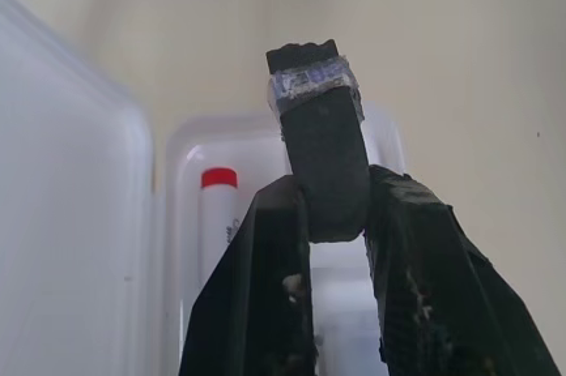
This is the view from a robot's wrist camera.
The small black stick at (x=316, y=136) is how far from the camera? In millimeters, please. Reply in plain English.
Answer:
Along the camera's viewing axis, the small black stick at (x=316, y=136) is 89 mm out.
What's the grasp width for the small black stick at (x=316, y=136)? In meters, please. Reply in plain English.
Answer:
The small black stick at (x=316, y=136) is approximately 0.013 m in width.
